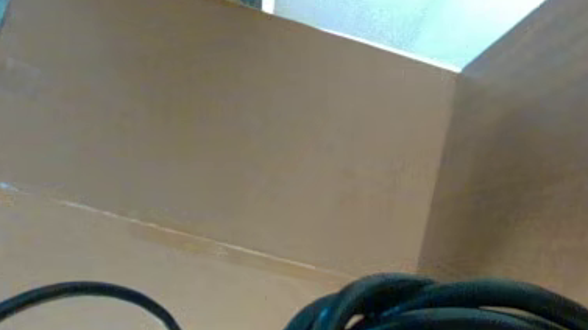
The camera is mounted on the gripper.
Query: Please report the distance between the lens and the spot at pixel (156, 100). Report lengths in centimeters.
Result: 85.9cm
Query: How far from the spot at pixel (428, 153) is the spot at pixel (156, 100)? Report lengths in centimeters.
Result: 47.1cm
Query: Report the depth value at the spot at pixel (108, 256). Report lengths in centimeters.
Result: 80.8cm
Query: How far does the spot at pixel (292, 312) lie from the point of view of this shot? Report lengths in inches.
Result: 32.3in
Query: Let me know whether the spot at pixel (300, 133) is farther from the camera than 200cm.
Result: no
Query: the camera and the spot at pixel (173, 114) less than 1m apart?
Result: yes
